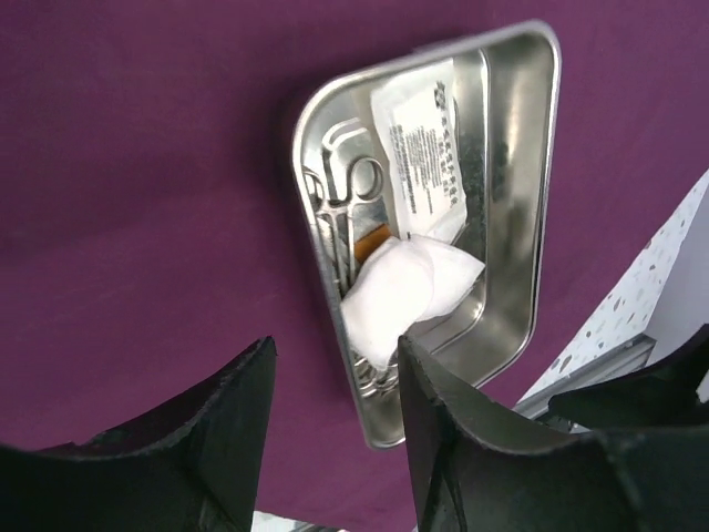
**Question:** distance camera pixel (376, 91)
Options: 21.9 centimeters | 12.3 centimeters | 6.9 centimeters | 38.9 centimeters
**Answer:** 21.9 centimeters

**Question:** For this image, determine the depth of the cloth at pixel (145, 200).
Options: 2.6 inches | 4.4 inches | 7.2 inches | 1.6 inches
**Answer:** 7.2 inches

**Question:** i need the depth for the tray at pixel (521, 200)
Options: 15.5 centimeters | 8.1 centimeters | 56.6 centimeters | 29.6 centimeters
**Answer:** 29.6 centimeters

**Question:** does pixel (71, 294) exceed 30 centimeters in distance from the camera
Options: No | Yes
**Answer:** No

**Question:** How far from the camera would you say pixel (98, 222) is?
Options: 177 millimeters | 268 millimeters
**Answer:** 177 millimeters

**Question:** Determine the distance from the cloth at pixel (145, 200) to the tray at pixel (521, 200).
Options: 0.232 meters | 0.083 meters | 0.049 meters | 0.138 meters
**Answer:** 0.232 meters

